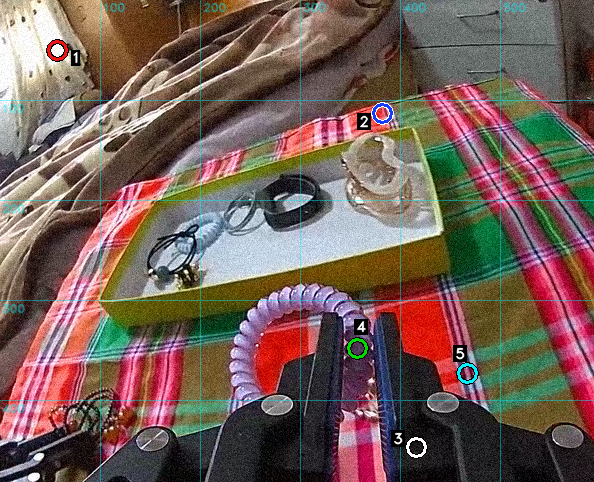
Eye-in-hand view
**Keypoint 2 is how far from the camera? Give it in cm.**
43.4

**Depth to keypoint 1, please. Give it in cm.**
210.6

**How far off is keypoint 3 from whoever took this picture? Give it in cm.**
6.7

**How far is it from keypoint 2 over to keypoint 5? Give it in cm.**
32.7

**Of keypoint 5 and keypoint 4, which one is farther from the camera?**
keypoint 5

